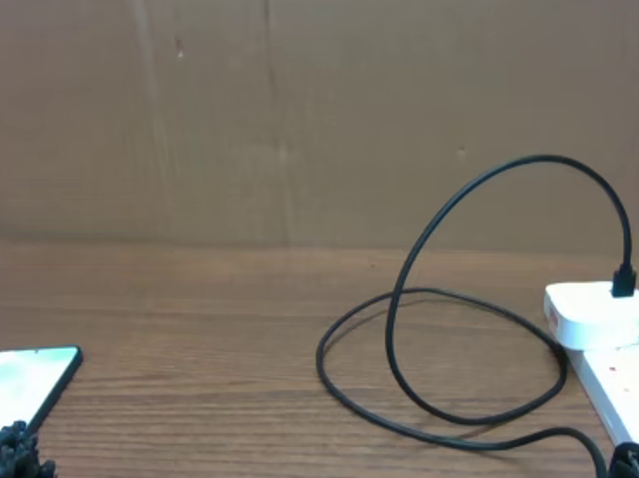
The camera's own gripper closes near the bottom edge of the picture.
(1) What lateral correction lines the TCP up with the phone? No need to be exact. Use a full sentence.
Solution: For the fingers to line up with the phone, the hand should shift 241 mm to the left.
